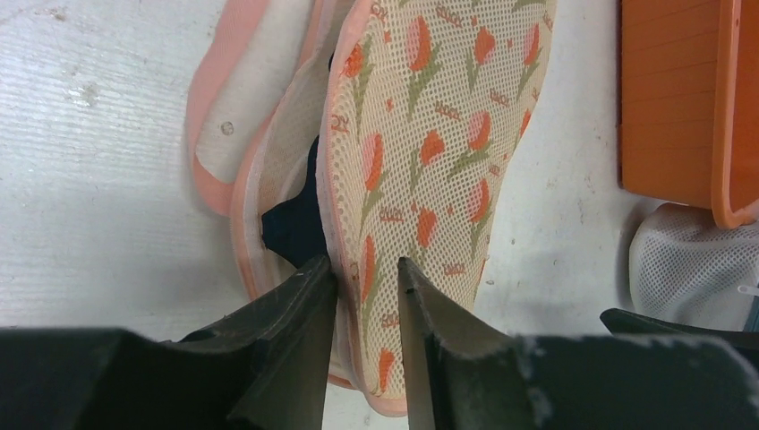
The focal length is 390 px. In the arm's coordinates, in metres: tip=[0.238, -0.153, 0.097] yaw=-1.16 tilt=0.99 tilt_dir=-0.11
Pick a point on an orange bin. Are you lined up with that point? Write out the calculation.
Orange bin: at (688, 129)
Where the gripper would land if lowered vertically: (364, 263)
Offset right in the image ≈ 0.383 m
Offset up in the image ≈ 0.088 m
Image right, in the arm's axes = (cos(yaw), sin(yaw)) = (cos(-1.16), sin(-1.16)) = (0.399, -0.917)
Image up, in the arm's axes = (-sin(yaw), cos(yaw)) = (0.917, 0.399)
Move = offset right × image right + offset up × image up = 0.383 × (0.399, -0.917) + 0.088 × (0.917, 0.399) = (0.234, -0.316) m
New position = tip + move = (0.238, -0.153) + (0.234, -0.316) = (0.472, -0.469) m
Length of the move = √(0.234² + (-0.316)²) = 0.393 m
Lined up (within 0.02 m)? 0.393 ≥ 0.02, so no
